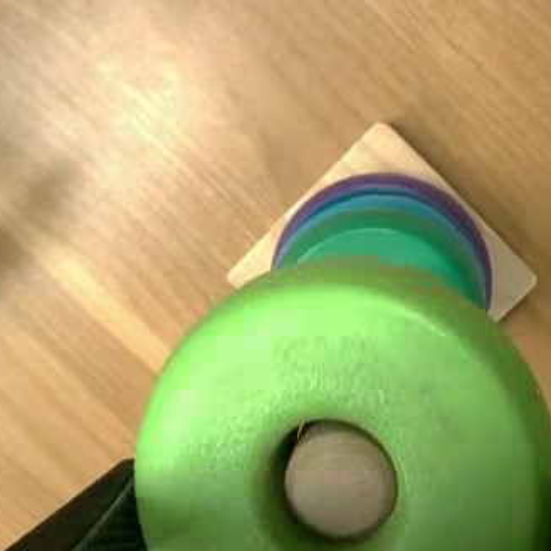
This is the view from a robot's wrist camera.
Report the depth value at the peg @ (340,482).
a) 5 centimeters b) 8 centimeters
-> b
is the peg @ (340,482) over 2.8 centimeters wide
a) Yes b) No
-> b
